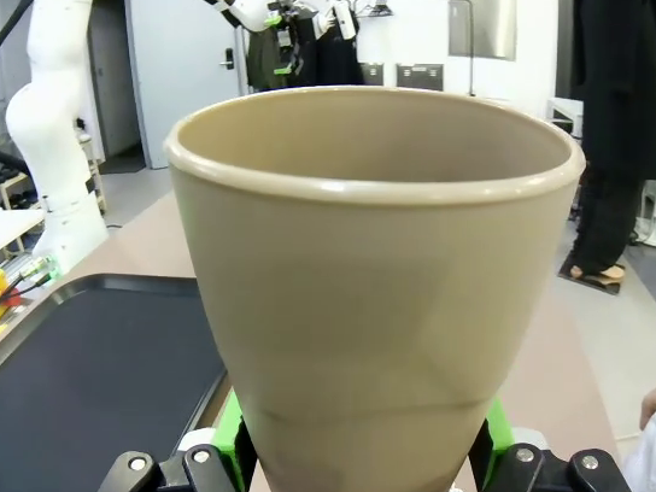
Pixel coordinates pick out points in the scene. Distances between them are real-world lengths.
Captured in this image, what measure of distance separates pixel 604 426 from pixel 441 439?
9.88 inches

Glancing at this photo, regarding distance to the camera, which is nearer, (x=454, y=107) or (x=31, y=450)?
(x=454, y=107)

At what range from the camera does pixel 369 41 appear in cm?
347.4

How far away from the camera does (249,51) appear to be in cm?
350.0

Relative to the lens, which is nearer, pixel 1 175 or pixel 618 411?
pixel 618 411

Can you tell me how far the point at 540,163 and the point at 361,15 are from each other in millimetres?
3784

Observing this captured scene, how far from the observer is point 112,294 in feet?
1.47

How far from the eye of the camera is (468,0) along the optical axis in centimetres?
319.8

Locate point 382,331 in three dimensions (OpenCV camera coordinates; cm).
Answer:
(0.8, 1.2, 6.2)

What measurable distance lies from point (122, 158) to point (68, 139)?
461.3 centimetres

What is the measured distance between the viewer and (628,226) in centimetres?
173.8

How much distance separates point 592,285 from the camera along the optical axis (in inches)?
74.26

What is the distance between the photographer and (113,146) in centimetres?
472.1

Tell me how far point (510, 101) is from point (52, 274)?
12.338 feet

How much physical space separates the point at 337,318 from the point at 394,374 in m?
0.01

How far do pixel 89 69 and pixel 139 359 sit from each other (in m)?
5.03

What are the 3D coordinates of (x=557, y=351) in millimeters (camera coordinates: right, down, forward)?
(191, 87, 324)

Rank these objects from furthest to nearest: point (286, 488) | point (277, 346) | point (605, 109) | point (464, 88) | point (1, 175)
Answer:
1. point (464, 88)
2. point (1, 175)
3. point (605, 109)
4. point (286, 488)
5. point (277, 346)

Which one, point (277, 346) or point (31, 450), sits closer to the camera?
point (277, 346)

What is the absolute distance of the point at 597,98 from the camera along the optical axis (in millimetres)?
1586

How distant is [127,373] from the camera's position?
33.5cm

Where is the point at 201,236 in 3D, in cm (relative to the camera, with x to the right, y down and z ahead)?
(-1.9, -0.1, 6.5)

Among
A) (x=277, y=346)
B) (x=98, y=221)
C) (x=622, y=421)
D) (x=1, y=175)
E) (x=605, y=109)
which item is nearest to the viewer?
(x=277, y=346)
